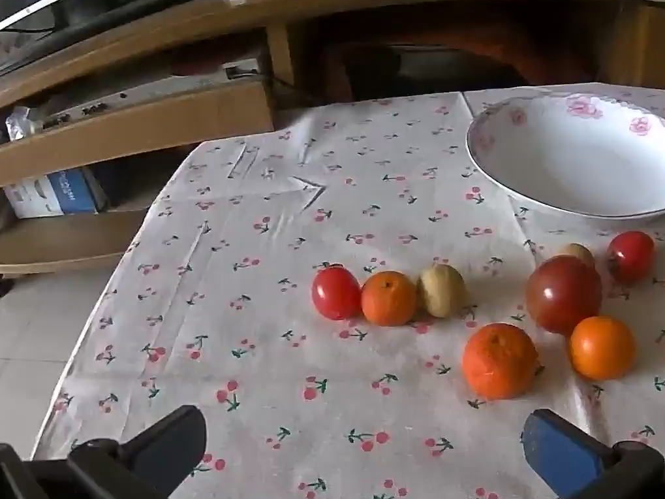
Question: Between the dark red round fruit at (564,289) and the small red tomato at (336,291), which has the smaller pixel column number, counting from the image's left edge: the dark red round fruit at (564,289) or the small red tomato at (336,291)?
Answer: The small red tomato.

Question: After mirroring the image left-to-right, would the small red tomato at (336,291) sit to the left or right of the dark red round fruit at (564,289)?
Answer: Right.

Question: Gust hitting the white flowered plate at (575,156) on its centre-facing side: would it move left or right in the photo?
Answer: Right.

